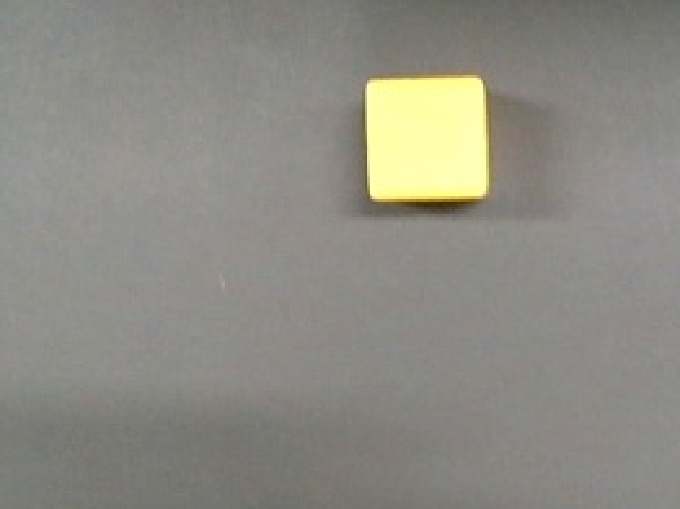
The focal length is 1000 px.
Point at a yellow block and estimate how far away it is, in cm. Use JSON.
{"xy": [425, 122], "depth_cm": 42.3}
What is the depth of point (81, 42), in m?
0.47
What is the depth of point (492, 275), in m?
0.47
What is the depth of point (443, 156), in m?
0.42
